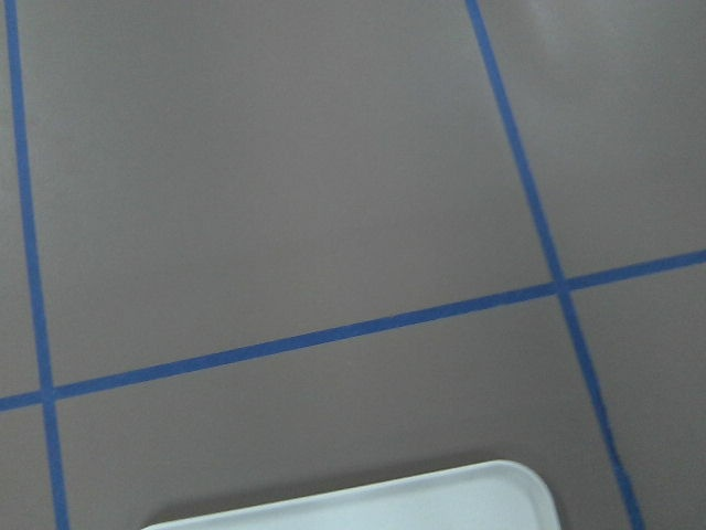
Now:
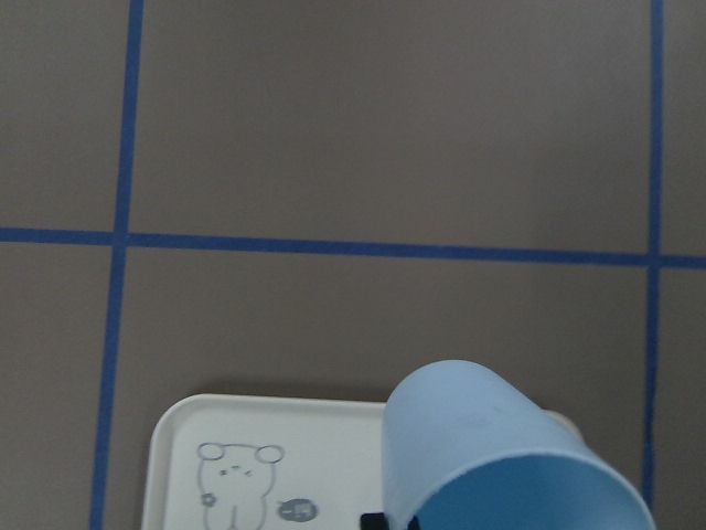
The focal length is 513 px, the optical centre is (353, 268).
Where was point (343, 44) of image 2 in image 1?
out of view
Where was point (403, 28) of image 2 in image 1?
out of view
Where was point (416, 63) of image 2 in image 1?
out of view
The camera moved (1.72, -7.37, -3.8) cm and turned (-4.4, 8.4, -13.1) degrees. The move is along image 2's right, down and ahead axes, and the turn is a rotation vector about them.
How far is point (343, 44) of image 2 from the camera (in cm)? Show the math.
In image 1: out of view, so can't triangulate
Depth by eye ≈ 39.3 cm
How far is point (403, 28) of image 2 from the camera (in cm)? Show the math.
In image 1: out of view, so can't triangulate
Depth by eye ≈ 39.7 cm
